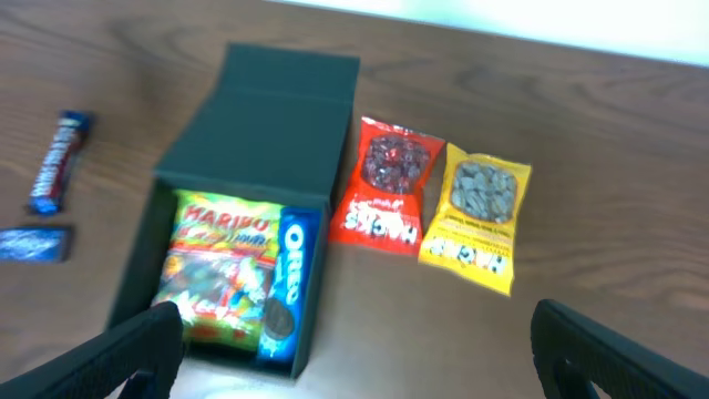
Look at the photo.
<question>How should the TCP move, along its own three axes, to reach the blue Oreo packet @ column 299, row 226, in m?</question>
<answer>In the end effector's own frame, reaching the blue Oreo packet @ column 299, row 226 takes a move of 0.061 m left, 0.130 m down and 0.289 m forward.</answer>
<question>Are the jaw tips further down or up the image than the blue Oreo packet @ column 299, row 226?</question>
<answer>The jaw tips are further down in the image.</answer>
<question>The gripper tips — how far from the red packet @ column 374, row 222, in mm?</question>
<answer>The fingertips are 343 mm from the red packet @ column 374, row 222.</answer>
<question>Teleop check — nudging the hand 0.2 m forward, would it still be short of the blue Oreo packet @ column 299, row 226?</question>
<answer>yes</answer>
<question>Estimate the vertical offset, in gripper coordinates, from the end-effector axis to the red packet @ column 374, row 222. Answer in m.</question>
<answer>The TCP, moving up or down in the end effector's frame to center on the red packet @ column 374, row 222, needs to go 0.137 m down.</answer>
